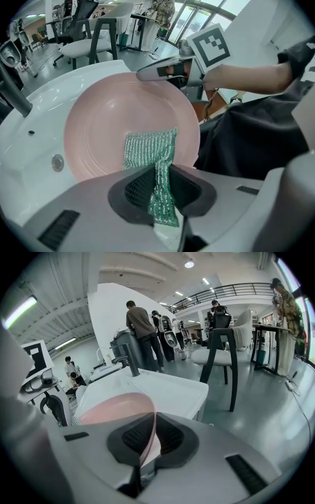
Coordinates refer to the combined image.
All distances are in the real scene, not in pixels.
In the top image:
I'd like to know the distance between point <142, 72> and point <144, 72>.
0.6 cm.
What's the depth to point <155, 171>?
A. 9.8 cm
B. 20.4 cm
A
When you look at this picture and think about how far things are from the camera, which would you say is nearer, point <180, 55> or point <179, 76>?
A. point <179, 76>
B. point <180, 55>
B
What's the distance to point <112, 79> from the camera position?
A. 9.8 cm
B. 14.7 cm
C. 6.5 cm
B
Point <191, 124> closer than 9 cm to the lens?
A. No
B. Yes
A
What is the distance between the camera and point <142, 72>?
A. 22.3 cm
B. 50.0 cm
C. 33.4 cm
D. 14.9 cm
D
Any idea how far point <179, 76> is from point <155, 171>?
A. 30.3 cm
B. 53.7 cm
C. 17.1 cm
C
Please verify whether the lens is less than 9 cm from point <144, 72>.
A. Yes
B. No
B
